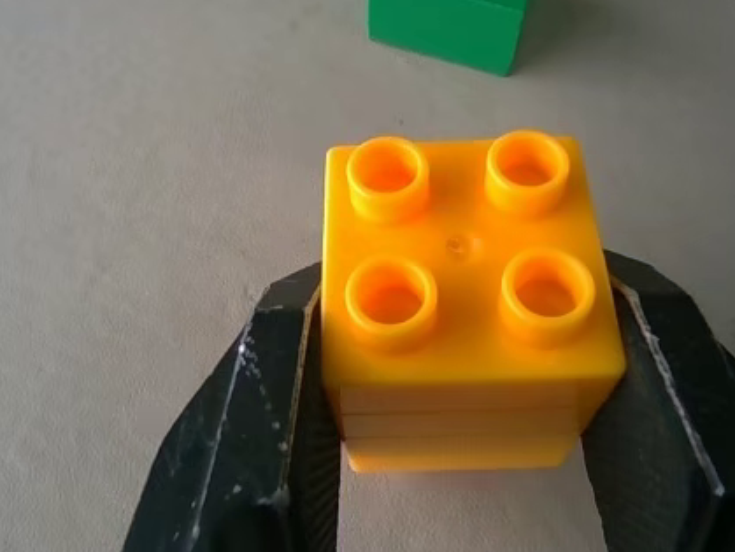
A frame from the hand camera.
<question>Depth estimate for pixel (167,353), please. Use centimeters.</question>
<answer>11.2 centimeters</answer>
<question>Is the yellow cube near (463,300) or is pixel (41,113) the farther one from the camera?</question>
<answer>pixel (41,113)</answer>
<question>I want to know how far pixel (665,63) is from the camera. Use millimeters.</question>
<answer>133 millimeters</answer>
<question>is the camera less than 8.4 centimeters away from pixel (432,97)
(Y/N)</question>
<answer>N</answer>
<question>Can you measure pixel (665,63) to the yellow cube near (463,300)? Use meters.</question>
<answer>0.086 meters</answer>
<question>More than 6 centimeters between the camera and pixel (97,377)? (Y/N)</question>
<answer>Y</answer>
